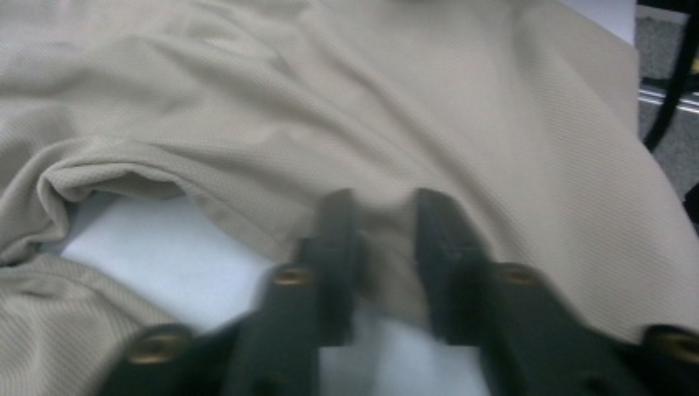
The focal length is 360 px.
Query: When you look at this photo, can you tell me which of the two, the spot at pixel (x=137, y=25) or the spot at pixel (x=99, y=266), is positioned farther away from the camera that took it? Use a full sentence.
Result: As for the spot at pixel (x=137, y=25) and the spot at pixel (x=99, y=266), the farther away is the spot at pixel (x=137, y=25).
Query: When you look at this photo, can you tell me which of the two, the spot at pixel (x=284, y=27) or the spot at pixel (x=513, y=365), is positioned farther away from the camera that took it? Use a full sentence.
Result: As for the spot at pixel (x=284, y=27) and the spot at pixel (x=513, y=365), the farther away is the spot at pixel (x=284, y=27).
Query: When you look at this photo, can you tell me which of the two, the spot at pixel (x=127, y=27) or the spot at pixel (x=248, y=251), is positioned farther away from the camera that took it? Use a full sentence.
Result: As for the spot at pixel (x=127, y=27) and the spot at pixel (x=248, y=251), the farther away is the spot at pixel (x=127, y=27).
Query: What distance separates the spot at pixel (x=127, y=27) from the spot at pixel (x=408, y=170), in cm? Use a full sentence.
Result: The estimated distance from the spot at pixel (x=408, y=170) to the spot at pixel (x=127, y=27) is 13.9cm.
